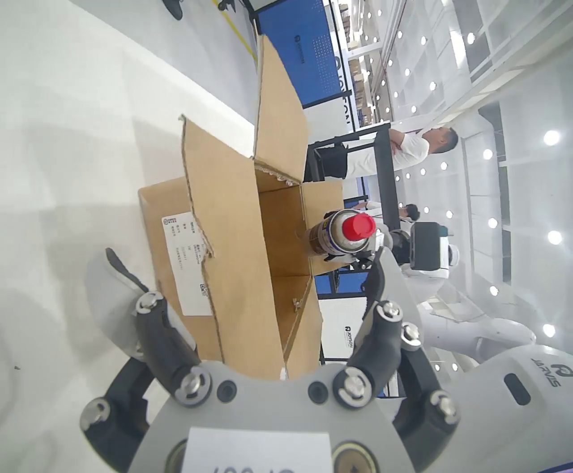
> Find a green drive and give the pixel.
No green drive in view
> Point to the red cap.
[358, 226]
